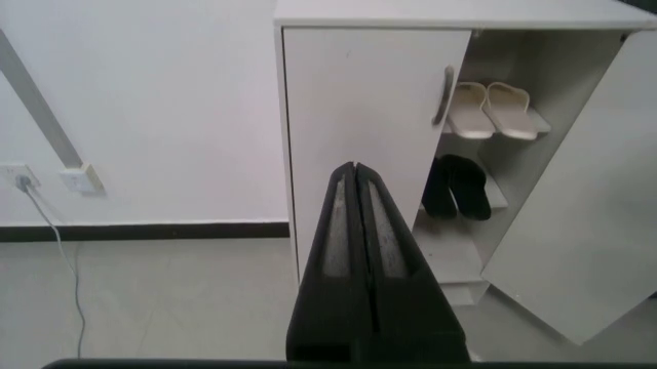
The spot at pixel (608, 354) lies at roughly eighty-five centimetres from the camera.
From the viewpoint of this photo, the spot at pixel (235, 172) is eighty-seven centimetres away.
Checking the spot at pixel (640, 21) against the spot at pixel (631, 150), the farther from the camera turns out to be the spot at pixel (631, 150).
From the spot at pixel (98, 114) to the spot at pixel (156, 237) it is forty-two centimetres.
